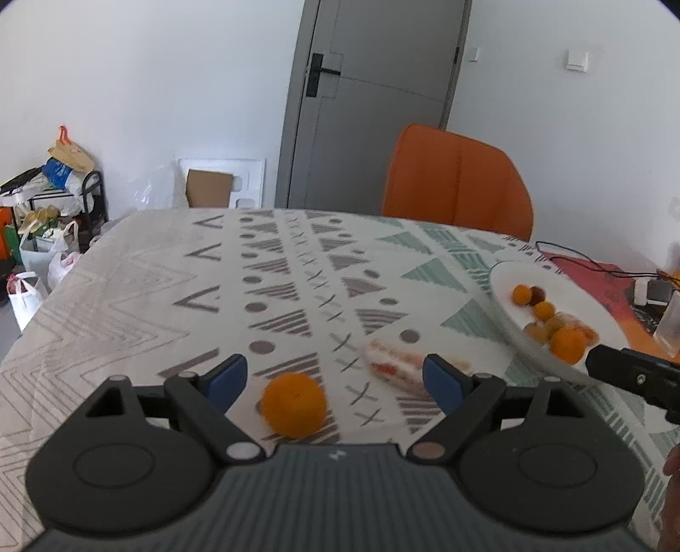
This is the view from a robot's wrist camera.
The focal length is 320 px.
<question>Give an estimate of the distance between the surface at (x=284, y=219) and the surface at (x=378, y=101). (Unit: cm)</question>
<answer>approx. 133 cm</answer>
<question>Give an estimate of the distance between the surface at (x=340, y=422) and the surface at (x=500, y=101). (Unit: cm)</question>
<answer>approx. 149 cm</answer>
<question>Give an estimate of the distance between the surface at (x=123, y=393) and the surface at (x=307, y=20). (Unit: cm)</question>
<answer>approx. 165 cm</answer>
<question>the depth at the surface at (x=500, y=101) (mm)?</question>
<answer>approx. 1111 mm</answer>
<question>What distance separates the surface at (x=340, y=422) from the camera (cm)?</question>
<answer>approx. 19 cm</answer>
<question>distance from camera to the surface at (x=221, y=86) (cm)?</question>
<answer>approx. 123 cm</answer>
